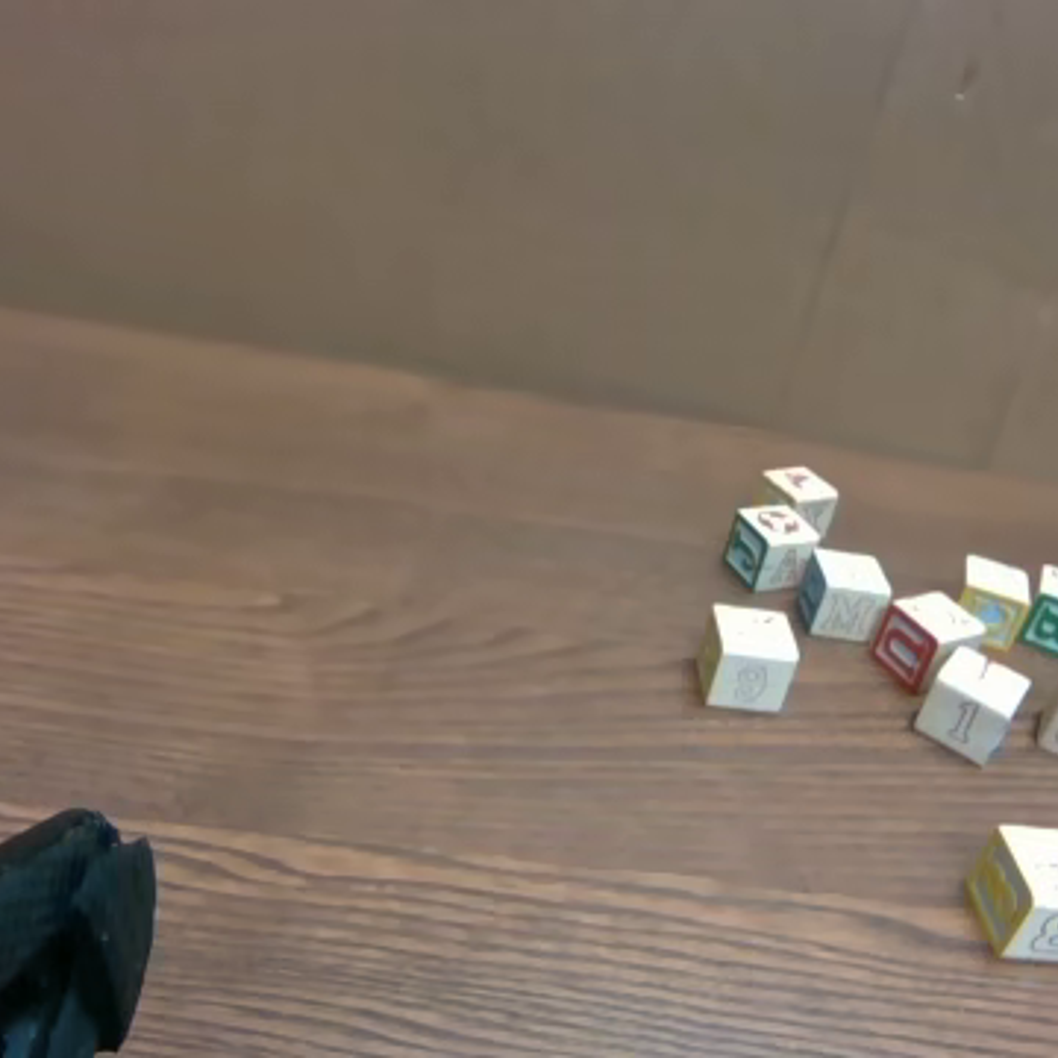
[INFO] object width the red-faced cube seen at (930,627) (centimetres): 4.2
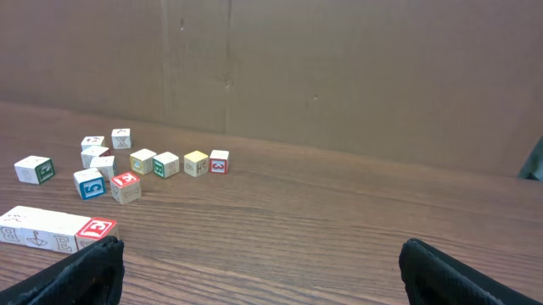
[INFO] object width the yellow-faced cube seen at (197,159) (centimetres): 3.9
